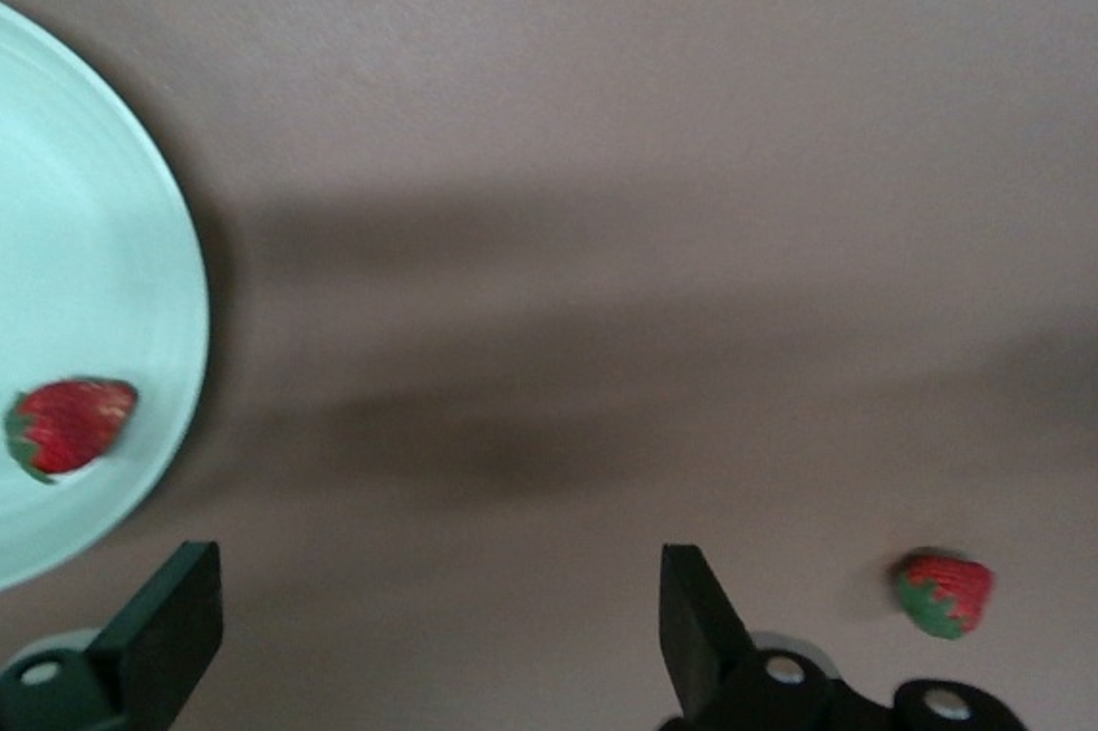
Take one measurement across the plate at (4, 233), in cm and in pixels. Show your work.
Real size ≈ 17.1 cm
Edges: (39, 29), (39, 572)
Apparent size = 572 - 29 = 543 px
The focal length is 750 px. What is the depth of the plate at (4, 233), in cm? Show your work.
Distance from the camera = focal length * real size / apparent size = 750 * 17.1 / 543 = 23.6 cm
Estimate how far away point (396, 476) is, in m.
0.278
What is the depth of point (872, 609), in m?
0.322
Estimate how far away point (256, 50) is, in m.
0.240
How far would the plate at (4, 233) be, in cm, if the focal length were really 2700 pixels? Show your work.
Distance from the camera = focal length * real size / apparent size = 2700 * 17.1 / 543 = 85.0 cm
